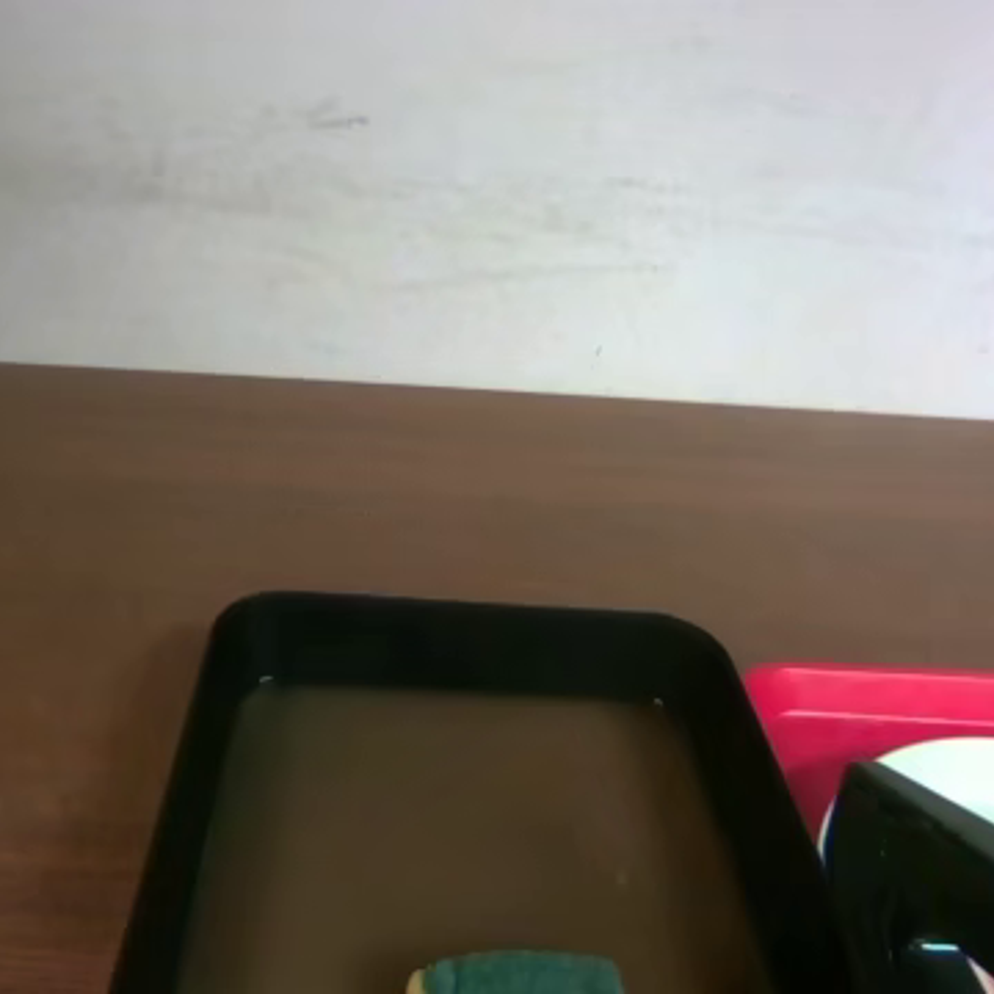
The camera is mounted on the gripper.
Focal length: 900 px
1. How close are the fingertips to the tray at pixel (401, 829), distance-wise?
About 20.6 cm from the tray at pixel (401, 829).
